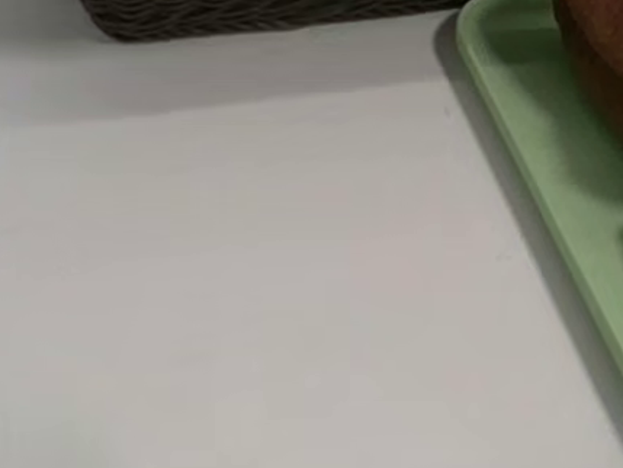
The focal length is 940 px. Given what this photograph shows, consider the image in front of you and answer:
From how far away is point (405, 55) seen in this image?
17.80 inches

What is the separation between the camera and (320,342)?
1.153 ft

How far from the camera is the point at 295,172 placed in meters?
0.401

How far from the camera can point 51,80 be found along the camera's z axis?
426 mm

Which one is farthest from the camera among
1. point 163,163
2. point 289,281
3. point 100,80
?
point 100,80

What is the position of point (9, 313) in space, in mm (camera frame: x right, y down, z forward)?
(-113, 29, 348)

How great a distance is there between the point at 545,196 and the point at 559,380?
7.5cm

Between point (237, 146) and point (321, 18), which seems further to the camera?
point (321, 18)

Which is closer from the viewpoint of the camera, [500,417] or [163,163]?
[500,417]

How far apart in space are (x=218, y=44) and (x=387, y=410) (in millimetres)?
202

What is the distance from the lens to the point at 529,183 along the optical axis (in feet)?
1.294

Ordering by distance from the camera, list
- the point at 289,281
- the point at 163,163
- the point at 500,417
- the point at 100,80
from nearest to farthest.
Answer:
the point at 500,417, the point at 289,281, the point at 163,163, the point at 100,80

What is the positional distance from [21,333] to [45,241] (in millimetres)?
43

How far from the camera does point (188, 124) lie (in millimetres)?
415

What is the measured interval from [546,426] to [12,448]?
18.3 centimetres

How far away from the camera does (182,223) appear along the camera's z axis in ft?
1.246

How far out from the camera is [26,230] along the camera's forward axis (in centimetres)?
37.2

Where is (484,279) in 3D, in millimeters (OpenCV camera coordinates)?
(67, 17, 374)

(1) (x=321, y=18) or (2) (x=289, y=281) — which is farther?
(1) (x=321, y=18)

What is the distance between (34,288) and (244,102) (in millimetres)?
130

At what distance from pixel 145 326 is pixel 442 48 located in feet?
0.679

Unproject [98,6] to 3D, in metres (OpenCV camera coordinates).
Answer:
(-0.098, -0.104, 0.418)

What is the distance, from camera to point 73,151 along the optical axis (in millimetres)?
399
